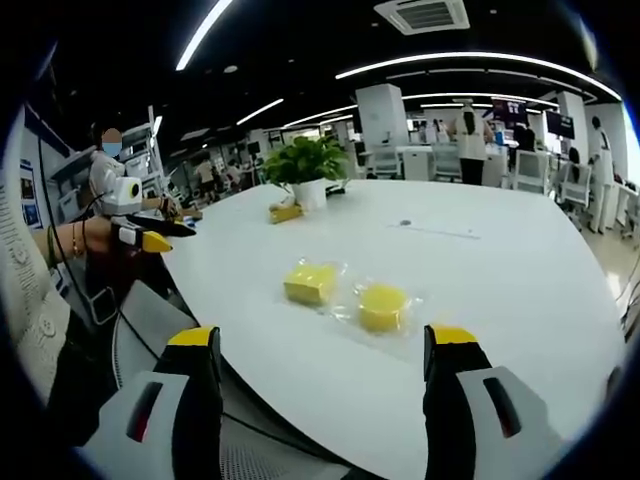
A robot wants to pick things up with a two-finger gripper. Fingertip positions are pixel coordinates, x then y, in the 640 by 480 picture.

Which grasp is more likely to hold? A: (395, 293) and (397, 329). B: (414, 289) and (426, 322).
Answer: A

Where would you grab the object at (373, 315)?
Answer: [[357, 317], [411, 315]]

